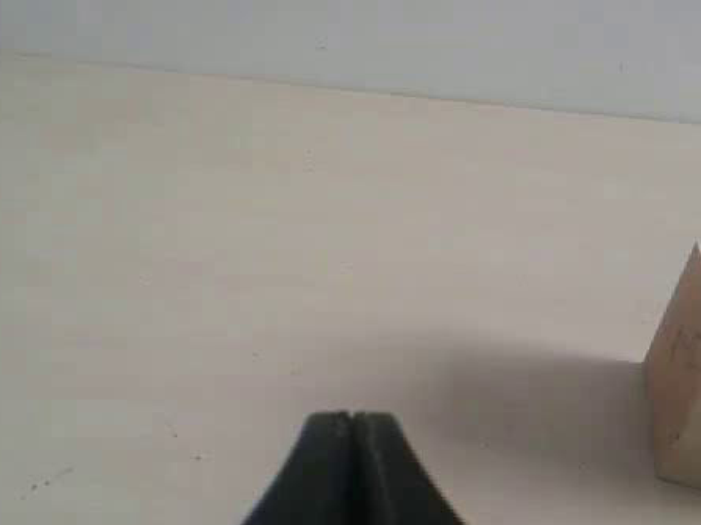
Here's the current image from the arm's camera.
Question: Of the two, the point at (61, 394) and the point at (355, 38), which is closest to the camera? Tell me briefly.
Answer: Should be the point at (61, 394).

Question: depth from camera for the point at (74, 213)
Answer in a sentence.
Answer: It's about 479 mm away.

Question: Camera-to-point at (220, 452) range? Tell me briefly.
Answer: Close to 337 mm.

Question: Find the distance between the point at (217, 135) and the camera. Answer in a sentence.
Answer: The depth is 584 mm.

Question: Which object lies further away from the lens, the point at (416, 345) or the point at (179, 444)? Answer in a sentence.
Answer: The farther one is the point at (416, 345).

